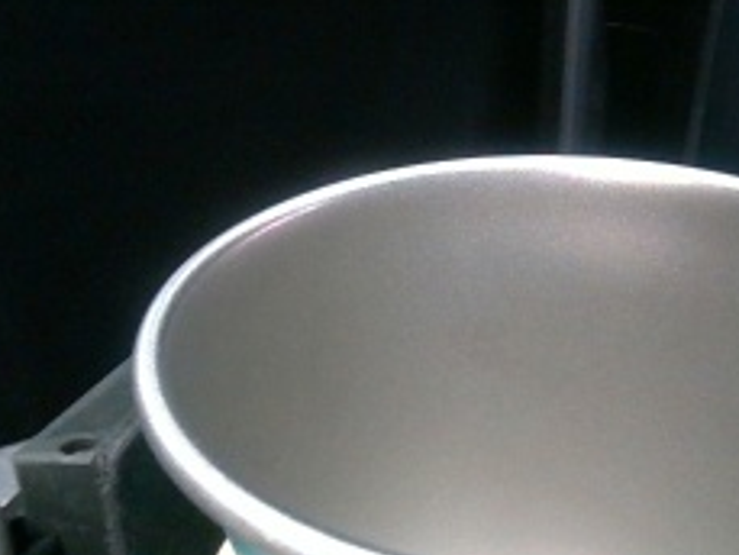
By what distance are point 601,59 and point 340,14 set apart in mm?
513

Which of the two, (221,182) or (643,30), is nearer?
(221,182)

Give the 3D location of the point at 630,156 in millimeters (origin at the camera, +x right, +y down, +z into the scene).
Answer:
(525, -244, 1370)

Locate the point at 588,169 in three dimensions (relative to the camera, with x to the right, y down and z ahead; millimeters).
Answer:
(38, -19, 120)

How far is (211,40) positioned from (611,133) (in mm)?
794

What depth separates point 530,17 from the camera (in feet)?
4.34

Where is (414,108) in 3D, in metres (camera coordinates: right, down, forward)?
(0.086, -0.306, 1.291)

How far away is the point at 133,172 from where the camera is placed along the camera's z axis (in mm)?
1106

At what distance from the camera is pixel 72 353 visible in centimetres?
115.8

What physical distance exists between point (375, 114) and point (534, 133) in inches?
14.58

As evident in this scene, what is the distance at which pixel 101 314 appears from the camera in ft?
3.80

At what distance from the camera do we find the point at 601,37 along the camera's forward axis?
1297 mm

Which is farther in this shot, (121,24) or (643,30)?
(643,30)

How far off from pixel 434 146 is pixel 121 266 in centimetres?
58.7

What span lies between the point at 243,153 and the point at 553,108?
59.7cm

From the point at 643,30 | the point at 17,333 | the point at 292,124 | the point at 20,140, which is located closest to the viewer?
the point at 20,140

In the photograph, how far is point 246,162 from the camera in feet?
3.87

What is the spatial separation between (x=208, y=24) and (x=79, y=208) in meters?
0.33

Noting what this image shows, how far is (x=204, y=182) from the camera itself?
1.16m

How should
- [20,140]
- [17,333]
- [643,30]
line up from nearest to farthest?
[20,140] → [17,333] → [643,30]

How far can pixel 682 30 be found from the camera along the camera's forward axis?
121.1 centimetres

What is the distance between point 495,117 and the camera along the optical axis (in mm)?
1378
